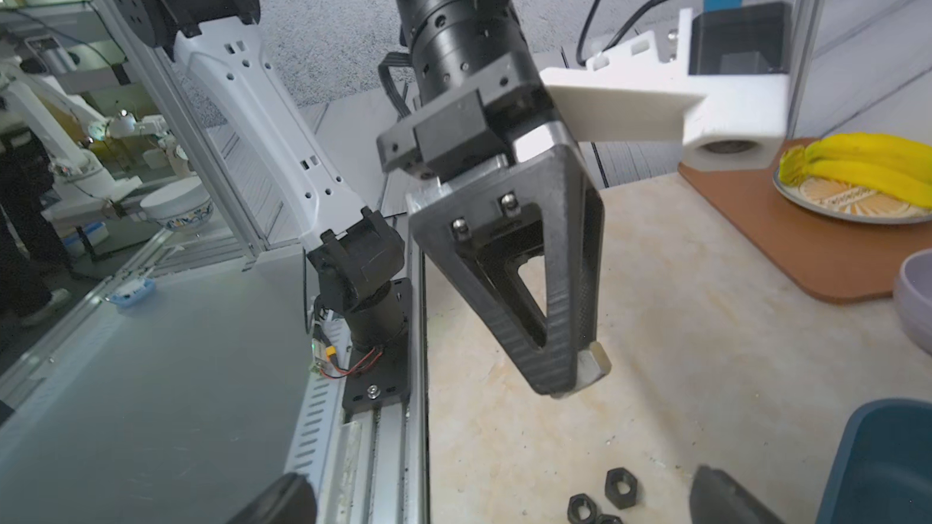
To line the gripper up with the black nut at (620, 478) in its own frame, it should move 3.5 in right and 7.8 in down.
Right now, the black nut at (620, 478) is 10.3 in from the gripper tips.
